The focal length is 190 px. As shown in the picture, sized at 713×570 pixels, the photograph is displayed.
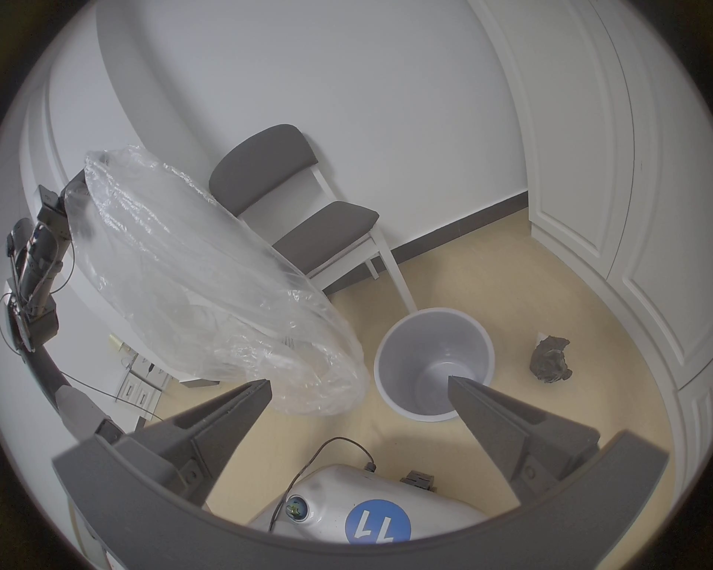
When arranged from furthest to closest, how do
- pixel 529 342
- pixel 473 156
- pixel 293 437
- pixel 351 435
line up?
pixel 473 156 → pixel 293 437 → pixel 351 435 → pixel 529 342

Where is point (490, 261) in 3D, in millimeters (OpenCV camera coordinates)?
(548, -100, 685)

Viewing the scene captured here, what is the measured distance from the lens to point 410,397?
0.463 meters

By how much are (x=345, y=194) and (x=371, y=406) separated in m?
0.784

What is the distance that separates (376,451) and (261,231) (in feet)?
3.033

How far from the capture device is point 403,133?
23.26 inches

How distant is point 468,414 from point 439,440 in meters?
0.488

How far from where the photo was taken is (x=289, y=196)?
71.4 centimetres

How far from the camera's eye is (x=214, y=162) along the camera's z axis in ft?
1.948

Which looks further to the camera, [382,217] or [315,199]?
[382,217]

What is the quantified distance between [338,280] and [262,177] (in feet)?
2.000

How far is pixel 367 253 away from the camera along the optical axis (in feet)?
1.511

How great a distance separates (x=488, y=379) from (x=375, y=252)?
356 millimetres

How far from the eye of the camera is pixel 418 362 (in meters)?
0.501

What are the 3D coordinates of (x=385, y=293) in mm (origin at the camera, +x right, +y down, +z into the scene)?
(132, 34, 858)

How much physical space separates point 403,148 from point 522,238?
633 millimetres

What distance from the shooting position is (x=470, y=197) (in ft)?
2.458

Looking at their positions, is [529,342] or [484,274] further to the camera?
[484,274]

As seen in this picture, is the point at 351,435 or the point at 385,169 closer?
the point at 351,435

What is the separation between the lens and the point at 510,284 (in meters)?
0.574

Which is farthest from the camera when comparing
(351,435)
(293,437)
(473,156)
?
(473,156)

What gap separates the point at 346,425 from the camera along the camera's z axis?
1.729 ft

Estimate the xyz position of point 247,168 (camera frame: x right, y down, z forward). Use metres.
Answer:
(-0.376, -0.404, 0.541)
